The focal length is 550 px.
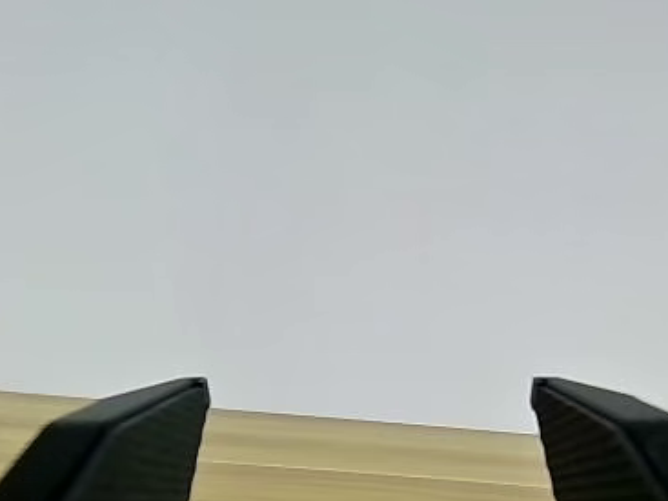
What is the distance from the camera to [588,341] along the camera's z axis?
2.111ft

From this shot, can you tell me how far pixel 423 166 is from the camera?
65.5cm

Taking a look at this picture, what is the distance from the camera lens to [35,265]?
0.689 metres

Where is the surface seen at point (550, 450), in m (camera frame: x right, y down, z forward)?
(0.038, 0.035, 0.090)

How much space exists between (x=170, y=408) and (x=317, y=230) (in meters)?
0.580

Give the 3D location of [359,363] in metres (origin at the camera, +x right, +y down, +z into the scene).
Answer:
(0.031, 0.140, 0.673)

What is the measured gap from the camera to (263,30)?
66.8 centimetres

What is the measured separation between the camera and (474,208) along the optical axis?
652 mm

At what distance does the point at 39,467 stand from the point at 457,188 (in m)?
0.623

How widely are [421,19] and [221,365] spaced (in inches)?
18.08

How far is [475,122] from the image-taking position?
65.2 centimetres

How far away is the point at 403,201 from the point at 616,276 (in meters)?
0.269

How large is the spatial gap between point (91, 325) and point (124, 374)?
0.070m

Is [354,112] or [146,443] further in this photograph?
[354,112]

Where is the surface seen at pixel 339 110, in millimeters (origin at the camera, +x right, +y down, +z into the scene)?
(8, -156, 662)

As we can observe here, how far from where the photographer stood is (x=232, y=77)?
26.40 inches

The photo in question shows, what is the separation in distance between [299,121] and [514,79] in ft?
0.809

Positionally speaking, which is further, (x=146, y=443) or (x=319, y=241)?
(x=319, y=241)

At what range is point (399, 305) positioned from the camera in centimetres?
65.8

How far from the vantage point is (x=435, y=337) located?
2.174 ft
